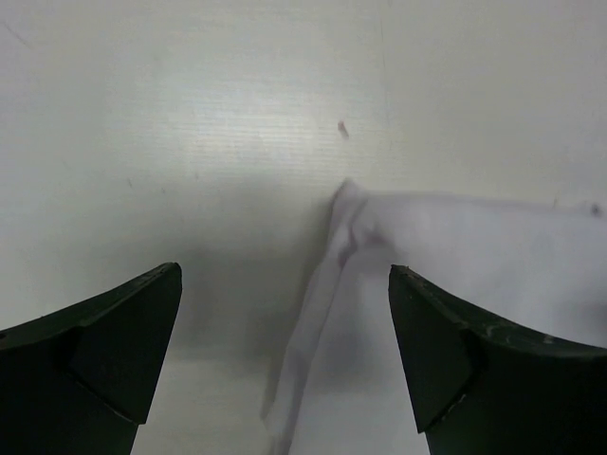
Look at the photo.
Tell me the distance from the viewpoint to pixel (81, 359). -> 83 mm
is pixel (323, 23) further away than 90 mm from cam
Return a boolean. -> True
From this vantage point, how far off is pixel (333, 300)? -> 216 mm
Judge whether pixel (252, 30) lies more than 87 mm away from the camera. Return a boolean. -> True
If I'm looking through this camera, how far away is pixel (308, 132)? -> 211 mm
How far from the camera would you say pixel (481, 82) is? -> 218 mm
